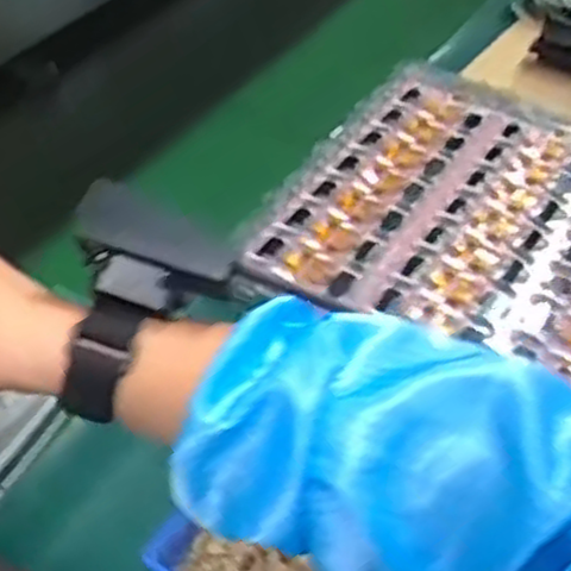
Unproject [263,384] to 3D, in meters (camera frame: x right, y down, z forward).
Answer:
(-0.009, 0.037, 0.316)

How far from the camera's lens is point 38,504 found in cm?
45.7

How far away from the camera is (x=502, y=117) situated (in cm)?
82.6

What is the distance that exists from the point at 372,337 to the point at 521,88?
607mm

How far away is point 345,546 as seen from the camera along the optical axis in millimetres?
328

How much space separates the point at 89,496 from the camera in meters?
0.452

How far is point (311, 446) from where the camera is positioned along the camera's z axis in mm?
309

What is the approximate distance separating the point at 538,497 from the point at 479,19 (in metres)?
0.864

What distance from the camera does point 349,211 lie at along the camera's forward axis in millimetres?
697

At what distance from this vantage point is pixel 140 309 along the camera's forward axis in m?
0.335

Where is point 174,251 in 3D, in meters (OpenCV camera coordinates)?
(-0.044, -0.013, 0.342)

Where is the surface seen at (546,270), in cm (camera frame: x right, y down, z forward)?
(17.7, -0.6, 64.6)

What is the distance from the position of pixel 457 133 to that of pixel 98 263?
1.724 feet

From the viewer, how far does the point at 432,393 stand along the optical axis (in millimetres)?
312

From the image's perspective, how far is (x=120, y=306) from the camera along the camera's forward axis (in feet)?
1.096
